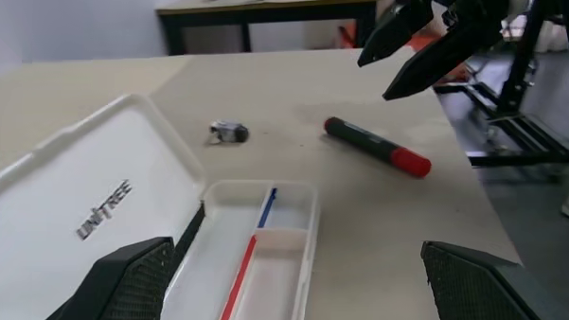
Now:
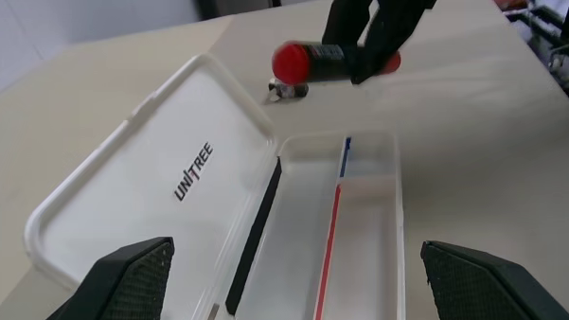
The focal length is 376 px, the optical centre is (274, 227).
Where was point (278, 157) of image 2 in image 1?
[202, 201]
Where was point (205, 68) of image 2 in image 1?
[137, 107]
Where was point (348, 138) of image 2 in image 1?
[274, 189]
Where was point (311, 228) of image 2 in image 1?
[222, 277]
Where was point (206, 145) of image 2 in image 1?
[125, 183]
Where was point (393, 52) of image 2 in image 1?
moved
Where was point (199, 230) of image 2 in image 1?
hidden
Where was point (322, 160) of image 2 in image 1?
[248, 207]
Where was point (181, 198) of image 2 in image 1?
[84, 237]
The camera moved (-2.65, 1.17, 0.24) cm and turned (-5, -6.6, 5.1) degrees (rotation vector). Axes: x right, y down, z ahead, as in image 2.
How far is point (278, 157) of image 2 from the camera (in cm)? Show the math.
Same point in image 1: (202, 201)
Lens distortion: small
With the camera's turn undone = (202, 201) rotated by (5, 6.6, -5.1) degrees = (242, 173)
Parallax in x = 242 - 278 = -36 px
Pixels from centre = 242 - 274 = -32 px
Depth = (focal length × move right - pixels from centre × move ahead) / parallax = (376 × (-2.65) - (-32) × 0.24) / (-36) = (-996.4 - (-7.68)) / (-36) = -988.72 / (-36) = 27.5 cm
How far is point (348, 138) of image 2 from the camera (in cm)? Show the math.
Same point in image 1: (274, 189)
Lens distortion: small
With the camera's turn undone = (274, 189) rotated by (5, 6.6, -5.1) degrees = (313, 153)
Parallax in x = 313 - 348 = -35 px
Pixels from centre = 313 - 274 = 39 px
Depth = (focal length × move right - pixels from centre × move ahead) / parallax = (376 × (-2.65) - 39 × 0.24) / (-35) = (-996.4 - 9.36) / (-35) = -1005.76 / (-35) = 28.7 cm
